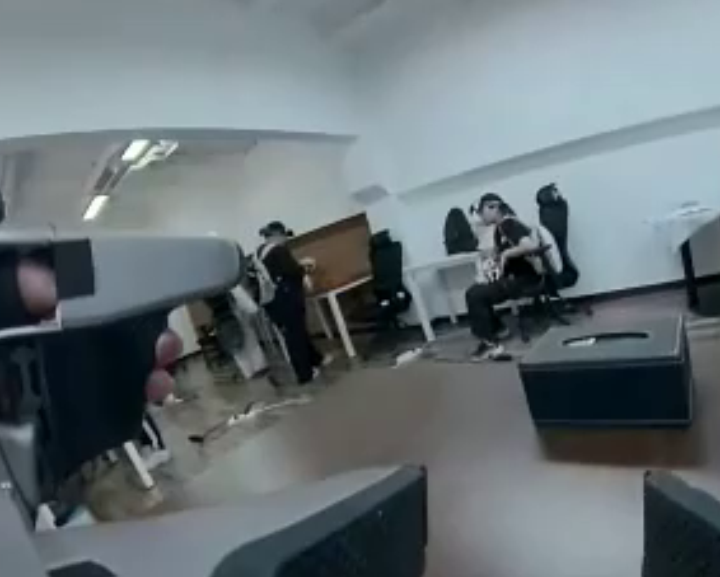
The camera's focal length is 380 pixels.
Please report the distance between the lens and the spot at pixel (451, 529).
38 centimeters
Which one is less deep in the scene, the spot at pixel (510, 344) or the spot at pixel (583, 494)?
The spot at pixel (583, 494)
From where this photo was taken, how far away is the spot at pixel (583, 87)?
287 centimeters
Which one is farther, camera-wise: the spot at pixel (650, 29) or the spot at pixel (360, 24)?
The spot at pixel (360, 24)
